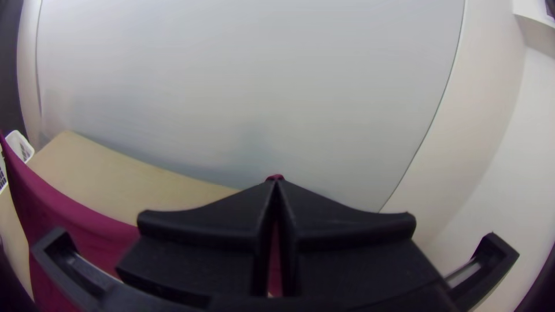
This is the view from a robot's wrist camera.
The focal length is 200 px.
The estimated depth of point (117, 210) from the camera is 0.373 metres.
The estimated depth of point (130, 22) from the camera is 0.395 metres.
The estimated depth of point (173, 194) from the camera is 0.506 metres.
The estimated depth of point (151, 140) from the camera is 0.567 metres.
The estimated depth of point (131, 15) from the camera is 0.386 metres.
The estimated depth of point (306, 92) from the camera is 0.533 metres.
